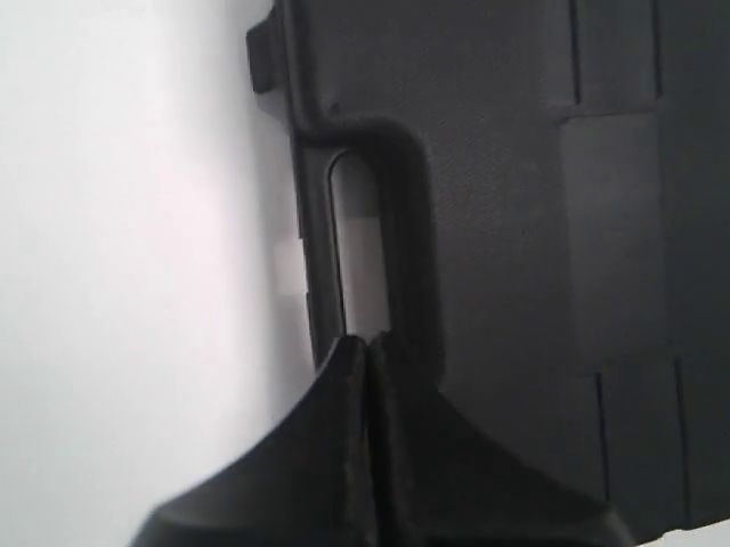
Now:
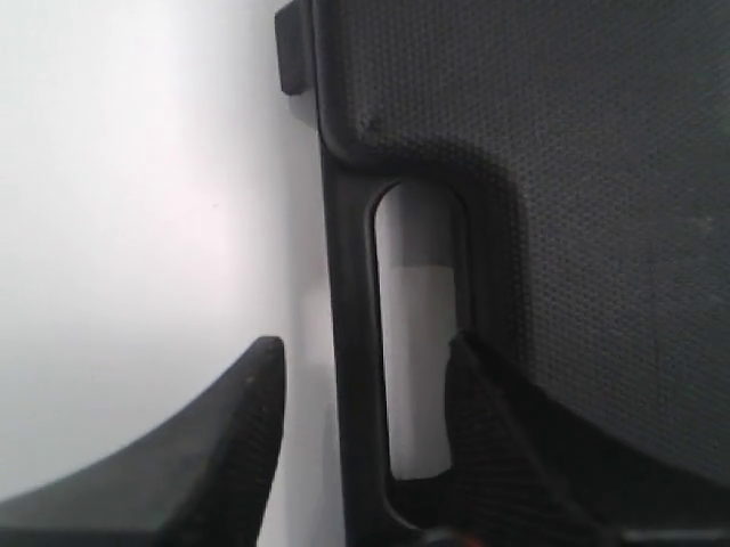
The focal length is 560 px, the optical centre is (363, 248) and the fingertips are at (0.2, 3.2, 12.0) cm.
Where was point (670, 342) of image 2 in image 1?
[515, 241]
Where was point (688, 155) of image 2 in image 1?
[522, 121]
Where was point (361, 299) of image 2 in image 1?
[325, 244]
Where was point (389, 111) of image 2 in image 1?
[344, 96]
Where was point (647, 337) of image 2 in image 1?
[502, 239]
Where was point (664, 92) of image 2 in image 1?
[508, 80]
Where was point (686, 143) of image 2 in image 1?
[521, 113]
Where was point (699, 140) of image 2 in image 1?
[529, 111]
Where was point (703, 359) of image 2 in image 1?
[534, 250]
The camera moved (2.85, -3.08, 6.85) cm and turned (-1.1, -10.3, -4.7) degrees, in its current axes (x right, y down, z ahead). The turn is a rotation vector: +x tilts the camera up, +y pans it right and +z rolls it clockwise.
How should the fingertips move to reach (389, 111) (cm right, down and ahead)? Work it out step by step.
Same point in image 1: (344, 96)
Lens distortion: small
With the camera's turn undone = (344, 96) rotated by (1.1, 10.3, 4.7) degrees = (459, 86)
Shift in x = 459 - 389 = 70 px
Pixels from centre = 459 - 363 = 96 px
Depth = (focal length × move right - pixels from centre × move ahead) / shift = (560 × 2.85 - 96 × 6.85) / 70 = (1596 - 657.6) / 70 = 938.4 / 70 = 13.4 cm
Right of the camera = (x - centre x) × depth / focal length = (389 - 363) × 13.4 / 560 = 0.6 cm
Down from the camera = (y - centre y) × depth / focal length = (111 - 248) × 13.4 / 560 = -3.3 cm
Offset = (right, down, depth) - fingertips = (0.6, -3.3, 13.4) - (0.2, 3.2, 12.0) = (0.4, -6.5, 1.4) cm
Would closing now pinch that exact spot? no
